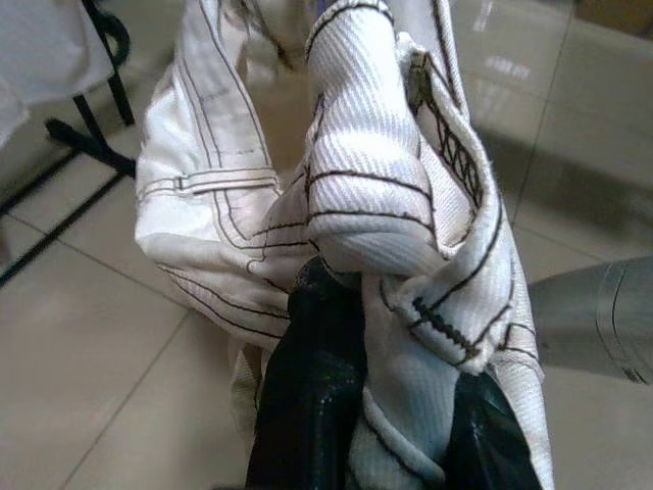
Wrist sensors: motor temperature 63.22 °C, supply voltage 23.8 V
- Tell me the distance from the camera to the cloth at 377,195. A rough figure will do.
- 2 in
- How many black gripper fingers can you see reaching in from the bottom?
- There are two black gripper fingers.
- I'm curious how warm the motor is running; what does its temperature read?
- 63.22 °C
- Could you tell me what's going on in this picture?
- A bunched-up piece of white fabric with dark stitching is being held up over the floor by a black gripper. A silvery, rounded object is off to the right, and more white material and some thin dark bars are at the upper left.
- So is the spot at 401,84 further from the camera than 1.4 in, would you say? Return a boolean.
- true
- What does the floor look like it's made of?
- Shiny, pale tiles
